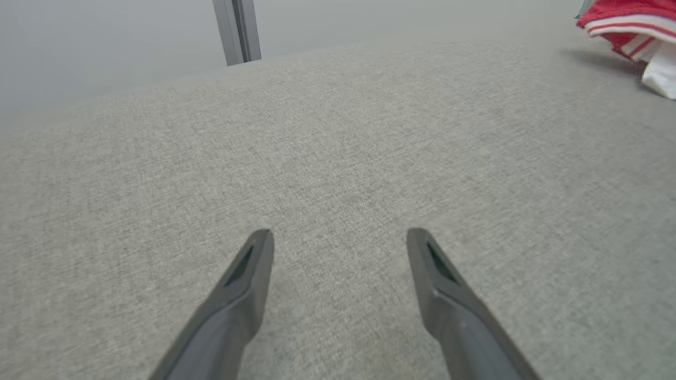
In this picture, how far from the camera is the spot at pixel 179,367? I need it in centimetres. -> 6.2
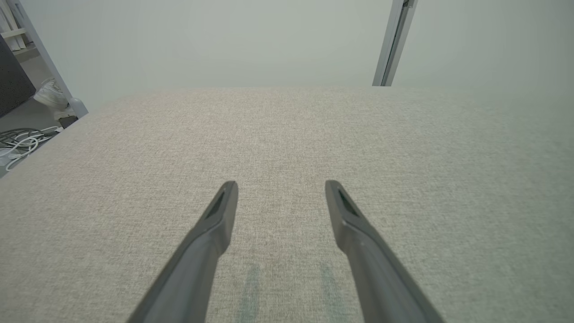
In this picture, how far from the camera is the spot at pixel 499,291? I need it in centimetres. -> 13.3
